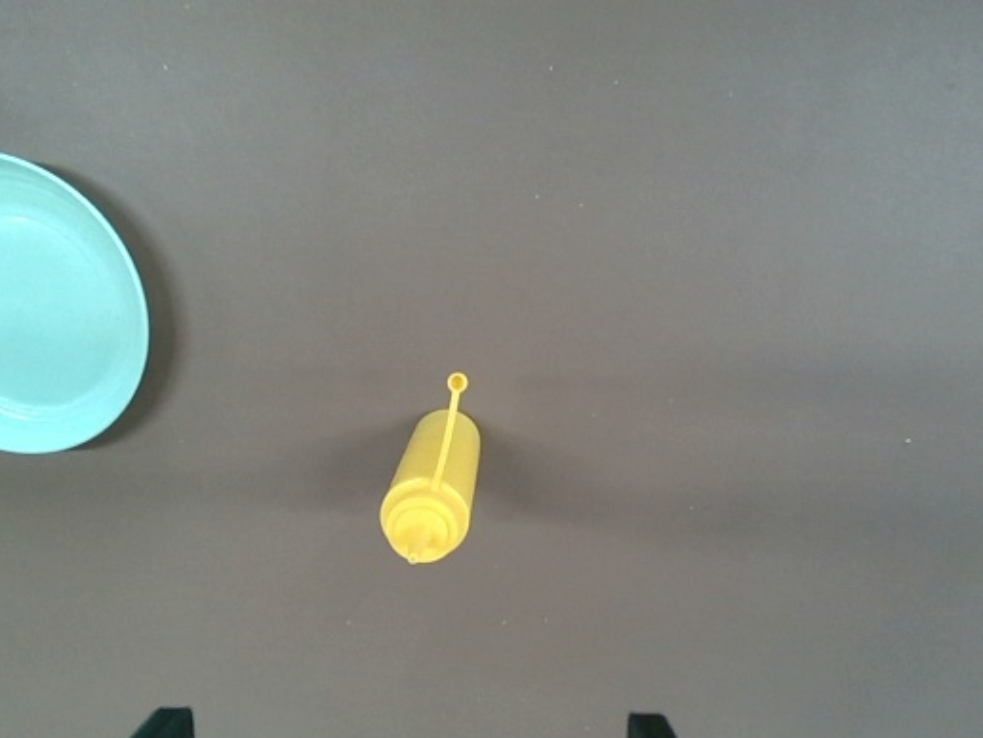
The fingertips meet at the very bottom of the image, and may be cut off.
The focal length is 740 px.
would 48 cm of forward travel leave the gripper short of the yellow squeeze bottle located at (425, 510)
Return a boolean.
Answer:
False
